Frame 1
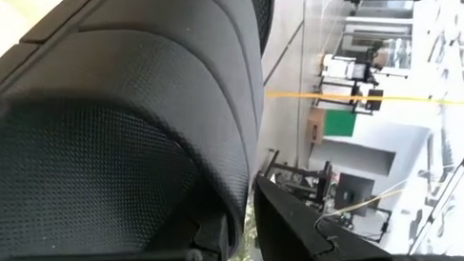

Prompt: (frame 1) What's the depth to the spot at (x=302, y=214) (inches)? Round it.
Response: 3

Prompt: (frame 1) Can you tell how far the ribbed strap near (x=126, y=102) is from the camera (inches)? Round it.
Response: 3

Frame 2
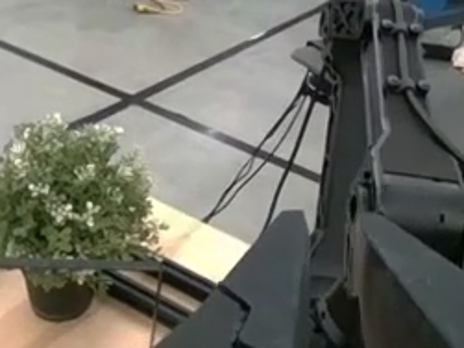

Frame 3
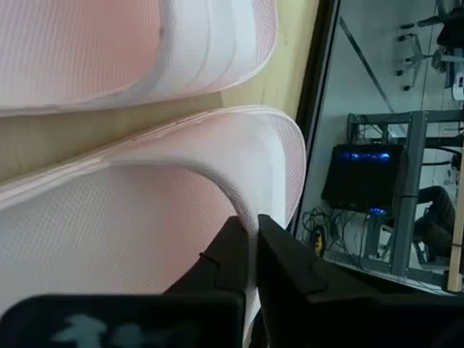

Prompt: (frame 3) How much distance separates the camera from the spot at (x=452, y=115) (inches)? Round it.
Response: 87

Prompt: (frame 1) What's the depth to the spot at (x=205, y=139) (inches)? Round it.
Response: 3

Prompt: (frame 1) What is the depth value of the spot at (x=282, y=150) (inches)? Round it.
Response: 204

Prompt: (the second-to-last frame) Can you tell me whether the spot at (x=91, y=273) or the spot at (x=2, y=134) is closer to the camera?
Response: spot at (x=91, y=273)

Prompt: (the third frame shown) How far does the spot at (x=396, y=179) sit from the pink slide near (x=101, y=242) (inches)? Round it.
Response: 91

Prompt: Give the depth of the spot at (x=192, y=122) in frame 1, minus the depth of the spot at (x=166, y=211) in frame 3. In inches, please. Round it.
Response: -3

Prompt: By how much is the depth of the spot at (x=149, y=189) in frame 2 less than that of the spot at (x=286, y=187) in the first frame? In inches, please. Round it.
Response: 164

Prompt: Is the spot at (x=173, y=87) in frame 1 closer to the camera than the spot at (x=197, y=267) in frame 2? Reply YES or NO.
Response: YES.

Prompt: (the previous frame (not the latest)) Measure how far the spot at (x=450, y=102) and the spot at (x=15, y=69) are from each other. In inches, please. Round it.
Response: 101

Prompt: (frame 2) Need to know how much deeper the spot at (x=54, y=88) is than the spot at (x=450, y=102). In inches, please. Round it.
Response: 78

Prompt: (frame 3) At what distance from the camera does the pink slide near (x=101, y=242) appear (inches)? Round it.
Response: 5

